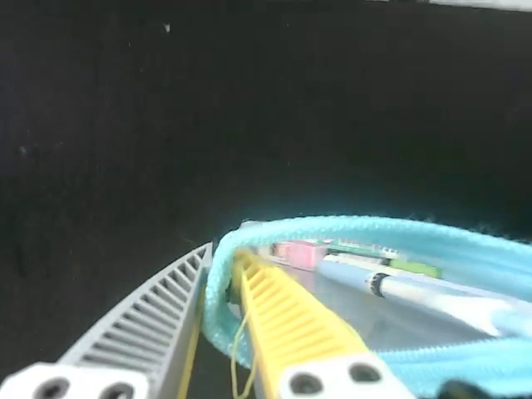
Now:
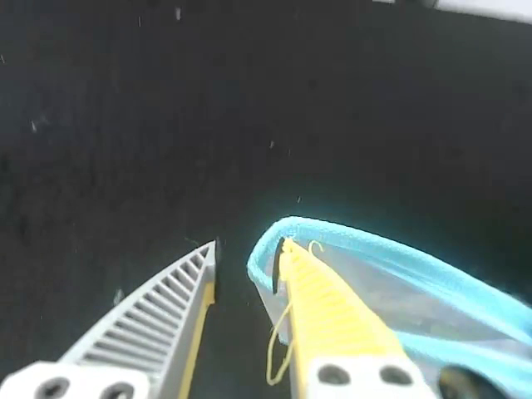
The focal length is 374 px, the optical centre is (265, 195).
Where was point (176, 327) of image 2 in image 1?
on the gripper
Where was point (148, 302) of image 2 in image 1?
on the gripper
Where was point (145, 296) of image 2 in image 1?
on the gripper
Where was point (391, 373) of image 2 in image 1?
on the gripper
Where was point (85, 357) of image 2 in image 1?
on the gripper
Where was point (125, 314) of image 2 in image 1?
on the gripper
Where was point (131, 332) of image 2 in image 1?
on the gripper
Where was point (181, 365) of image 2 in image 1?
on the gripper
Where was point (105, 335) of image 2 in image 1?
on the gripper
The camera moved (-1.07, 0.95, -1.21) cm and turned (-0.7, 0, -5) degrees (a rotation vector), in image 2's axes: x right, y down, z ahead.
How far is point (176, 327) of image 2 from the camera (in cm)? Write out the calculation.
Same point in image 1: it moves with the camera, so can't triangulate
Depth by eye: about 9.3 cm
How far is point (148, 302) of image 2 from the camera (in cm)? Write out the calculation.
Same point in image 1: it moves with the camera, so can't triangulate
Depth by eye: about 9.8 cm
